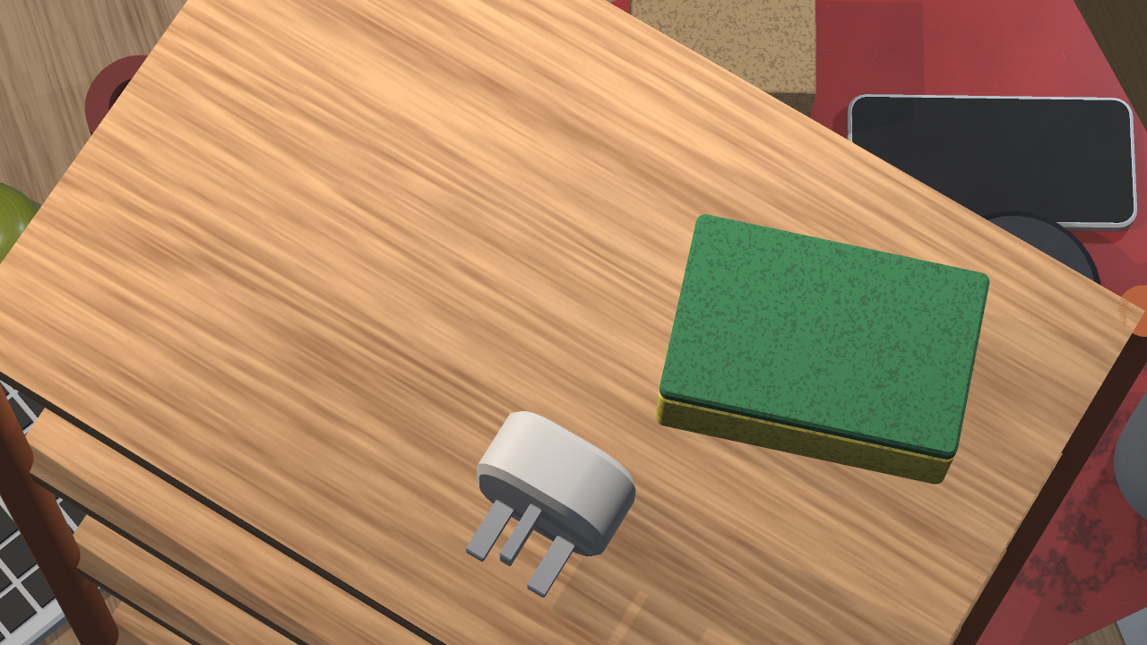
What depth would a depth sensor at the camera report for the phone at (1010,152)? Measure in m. 1.73 m
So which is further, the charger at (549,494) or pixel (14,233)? pixel (14,233)
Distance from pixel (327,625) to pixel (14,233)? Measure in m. 0.51 m
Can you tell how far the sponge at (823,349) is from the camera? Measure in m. 1.06 m
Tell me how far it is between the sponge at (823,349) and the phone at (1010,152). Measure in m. 0.70 m
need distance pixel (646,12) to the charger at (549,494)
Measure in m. 0.68 m
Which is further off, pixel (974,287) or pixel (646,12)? pixel (646,12)
